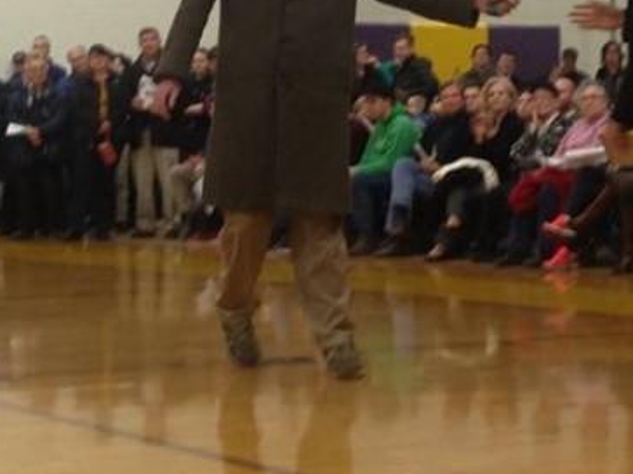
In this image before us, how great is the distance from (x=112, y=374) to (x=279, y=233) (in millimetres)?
6843

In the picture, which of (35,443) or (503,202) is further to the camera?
(503,202)

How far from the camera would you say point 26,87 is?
16.4 m

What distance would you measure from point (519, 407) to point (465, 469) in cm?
109

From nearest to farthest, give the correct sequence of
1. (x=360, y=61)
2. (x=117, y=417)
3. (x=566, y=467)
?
(x=566, y=467) → (x=117, y=417) → (x=360, y=61)

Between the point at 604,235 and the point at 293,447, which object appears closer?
the point at 293,447

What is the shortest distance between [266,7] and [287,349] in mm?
1422

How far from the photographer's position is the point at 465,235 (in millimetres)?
13124

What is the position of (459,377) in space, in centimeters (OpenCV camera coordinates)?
(46, 45, 675)

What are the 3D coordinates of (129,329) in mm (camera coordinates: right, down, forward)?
(-757, 374, 8395)

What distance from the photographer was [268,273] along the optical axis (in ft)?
37.1

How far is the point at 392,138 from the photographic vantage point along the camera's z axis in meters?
13.6

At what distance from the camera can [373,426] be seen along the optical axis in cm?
569

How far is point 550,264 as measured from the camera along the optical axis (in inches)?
471

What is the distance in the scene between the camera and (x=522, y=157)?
12795 millimetres

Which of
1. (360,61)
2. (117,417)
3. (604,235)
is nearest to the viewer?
(117,417)

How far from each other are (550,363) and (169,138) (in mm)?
9151

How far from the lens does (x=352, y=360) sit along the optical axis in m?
6.68

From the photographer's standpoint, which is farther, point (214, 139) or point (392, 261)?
point (392, 261)

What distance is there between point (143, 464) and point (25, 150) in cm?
1138

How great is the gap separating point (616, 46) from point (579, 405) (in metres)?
9.45

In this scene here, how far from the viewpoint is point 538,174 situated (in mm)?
12330

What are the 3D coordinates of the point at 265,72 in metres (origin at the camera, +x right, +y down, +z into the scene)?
(-0.16, -0.53, 6.68)
